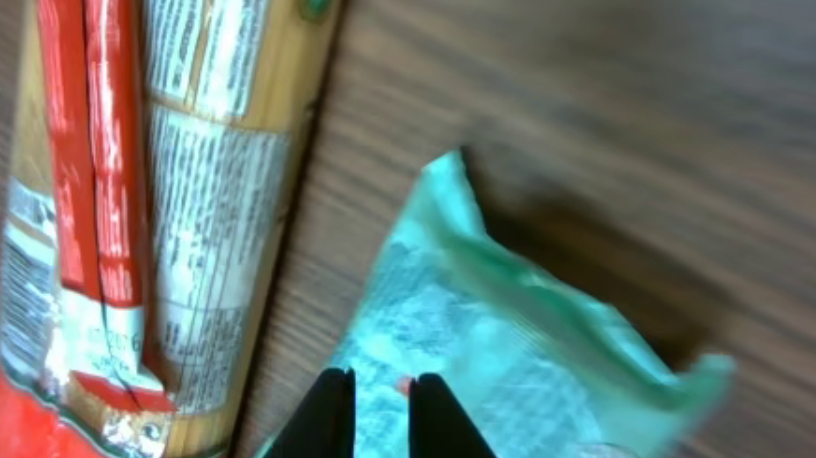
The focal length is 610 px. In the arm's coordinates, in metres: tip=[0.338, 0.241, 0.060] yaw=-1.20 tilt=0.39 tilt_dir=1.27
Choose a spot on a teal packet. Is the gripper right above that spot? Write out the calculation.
Teal packet: at (581, 406)
Going straight down, the gripper lands at: (443, 306)
Error right in the picture ≈ 0.030 m
Error up in the picture ≈ -0.017 m
Picture right, in the arm's axes = (cos(yaw), sin(yaw)) = (cos(-1.20), sin(-1.20)) = (0.362, -0.932)
Picture up, in the arm's axes = (-sin(yaw), cos(yaw)) = (0.932, 0.362)
Move = error right × picture right + error up × picture up = 0.030 × (0.362, -0.932) + (-0.017) × (0.932, 0.362) = (-0.005, -0.034) m
Goal = tip + move = (0.338, 0.241) + (-0.005, -0.034) = (0.333, 0.207) m
Distance to move = √((-0.005)² + (-0.034)²) = 0.034 m
Lined up (within 0.02 m)? 0.034 ≥ 0.02, so no
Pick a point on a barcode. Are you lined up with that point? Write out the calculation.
Barcode: at (27, 258)
Going straight down, the gripper lands at: (443, 306)
Error right in the picture ≈ -0.121 m
Error up in the picture ≈ -0.001 m
Picture right, in the arm's axes = (cos(yaw), sin(yaw)) = (cos(-1.20), sin(-1.20)) = (0.362, -0.932)
Picture up, in the arm's axes = (-sin(yaw), cos(yaw)) = (0.932, 0.362)
Move = error right × picture right + error up × picture up = -0.121 × (0.362, -0.932) + (-0.001) × (0.932, 0.362) = (-0.045, 0.112) m
Goal = tip + move = (0.338, 0.241) + (-0.045, 0.112) = (0.293, 0.353) m
Distance to move = √((-0.045)² + 0.112²) = 0.121 m
Lined up (within 0.02 m)? 0.121 ≥ 0.02, so no
